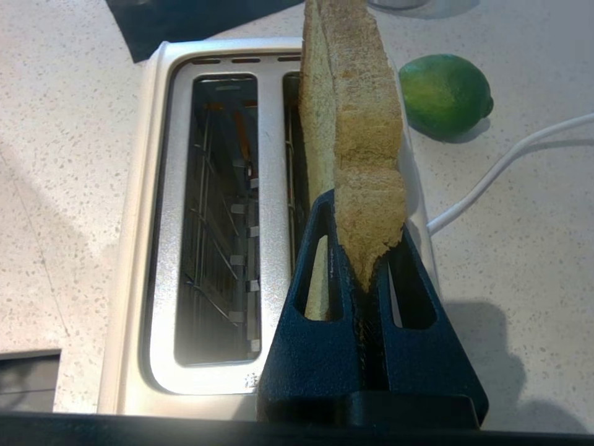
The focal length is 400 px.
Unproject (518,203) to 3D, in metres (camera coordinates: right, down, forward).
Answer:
(0.201, -0.018, 0.347)

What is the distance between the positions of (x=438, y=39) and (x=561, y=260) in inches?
9.97

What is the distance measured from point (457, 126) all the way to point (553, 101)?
0.135 metres

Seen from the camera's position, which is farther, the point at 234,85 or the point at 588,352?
the point at 588,352

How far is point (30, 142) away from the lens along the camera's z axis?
14.42 inches

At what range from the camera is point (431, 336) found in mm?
76

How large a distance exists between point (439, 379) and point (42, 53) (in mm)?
480

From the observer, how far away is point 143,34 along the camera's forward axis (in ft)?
1.349

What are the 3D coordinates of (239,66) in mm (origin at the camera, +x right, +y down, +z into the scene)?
(-27, -74, 187)

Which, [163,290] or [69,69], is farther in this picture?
[69,69]

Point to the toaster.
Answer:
(158, 186)

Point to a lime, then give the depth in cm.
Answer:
(446, 93), 32.3 cm

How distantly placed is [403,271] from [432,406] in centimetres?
3.3

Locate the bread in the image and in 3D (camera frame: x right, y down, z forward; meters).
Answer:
(359, 124), at (0.015, -0.024, 0.095)

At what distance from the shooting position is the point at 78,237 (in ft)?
1.091

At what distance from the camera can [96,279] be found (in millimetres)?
320

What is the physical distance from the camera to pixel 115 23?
418mm

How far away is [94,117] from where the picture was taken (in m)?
0.376

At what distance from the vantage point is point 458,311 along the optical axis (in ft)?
1.014

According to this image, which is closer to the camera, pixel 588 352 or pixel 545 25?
pixel 588 352
